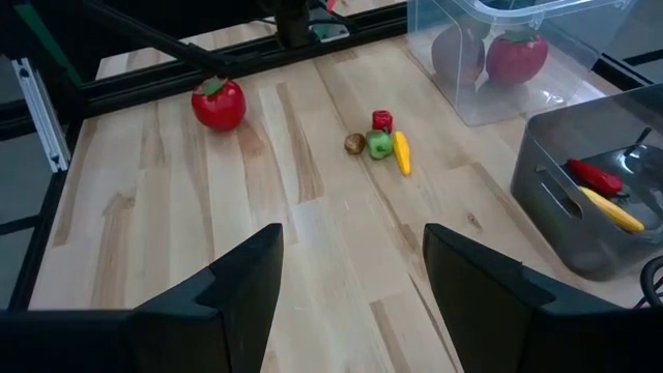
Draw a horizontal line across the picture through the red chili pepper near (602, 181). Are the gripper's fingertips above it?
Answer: no
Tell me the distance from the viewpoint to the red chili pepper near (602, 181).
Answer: 12.9 inches
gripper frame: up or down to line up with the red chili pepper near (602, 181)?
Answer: down
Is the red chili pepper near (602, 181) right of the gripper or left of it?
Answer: right
